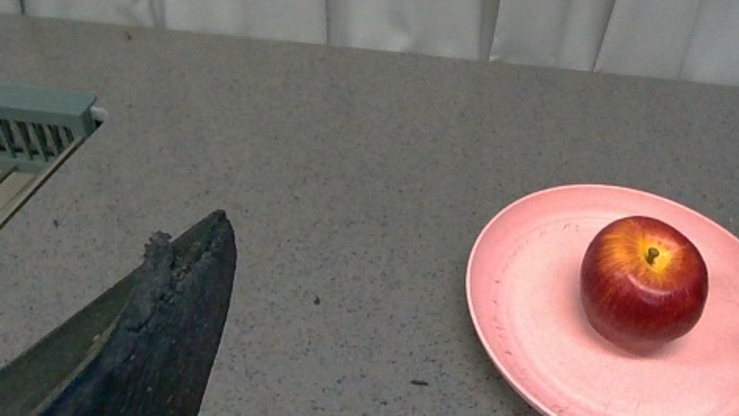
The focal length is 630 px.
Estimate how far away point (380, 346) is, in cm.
41.0
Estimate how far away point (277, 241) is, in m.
0.486
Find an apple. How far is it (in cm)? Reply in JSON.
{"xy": [642, 279], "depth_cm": 38.3}
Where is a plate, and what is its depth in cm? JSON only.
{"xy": [699, 401], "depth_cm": 38.3}
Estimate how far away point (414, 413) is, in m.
0.372
